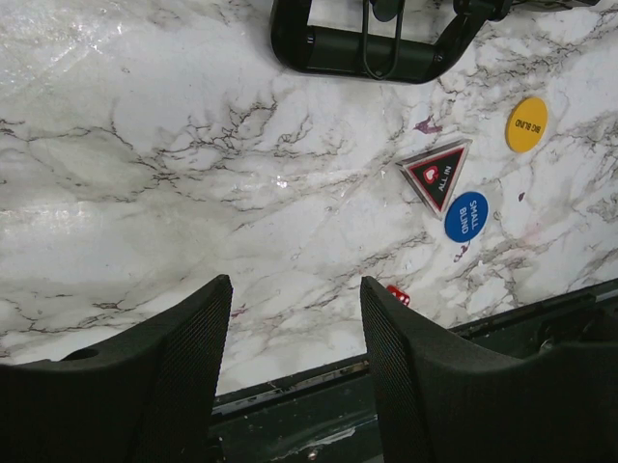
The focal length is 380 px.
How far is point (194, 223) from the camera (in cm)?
24.6
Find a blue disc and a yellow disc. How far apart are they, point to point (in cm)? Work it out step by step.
Blue disc: pixel (466, 216), depth ≈ 34.5 cm
Yellow disc: pixel (526, 124), depth ≈ 33.5 cm
Difference across the image ≈ 9.6 cm
Depth difference = 34.5 − 33.5 = 1.0 cm
Distance = √(difference across the image² + depth difference²) = √(9.6² + 1.0²) = 9.7 cm
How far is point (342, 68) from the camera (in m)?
0.231
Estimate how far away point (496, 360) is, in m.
0.071
